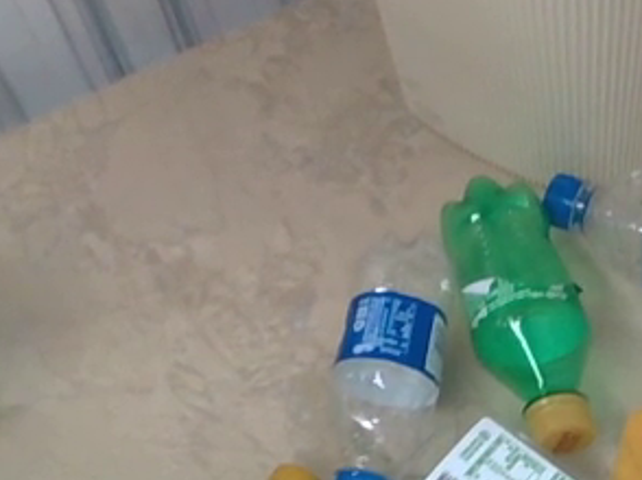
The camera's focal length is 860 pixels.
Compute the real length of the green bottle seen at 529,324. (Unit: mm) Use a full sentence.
A ruler laid along the green bottle seen at 529,324 would read about 160 mm.
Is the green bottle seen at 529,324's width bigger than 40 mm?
yes
